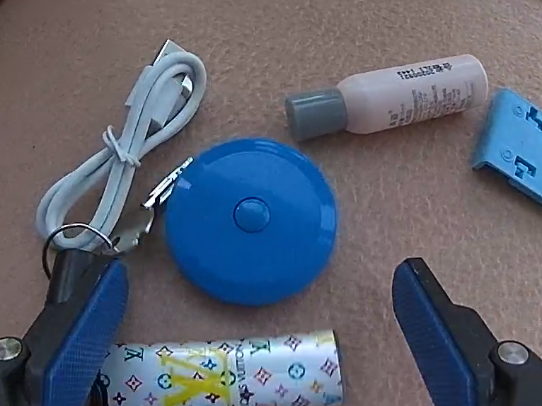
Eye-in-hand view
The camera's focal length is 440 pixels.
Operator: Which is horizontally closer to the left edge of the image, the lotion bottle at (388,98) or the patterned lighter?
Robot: The patterned lighter.
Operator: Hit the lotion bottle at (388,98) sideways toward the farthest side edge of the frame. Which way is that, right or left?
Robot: Left.
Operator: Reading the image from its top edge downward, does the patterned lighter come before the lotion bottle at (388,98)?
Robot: No.
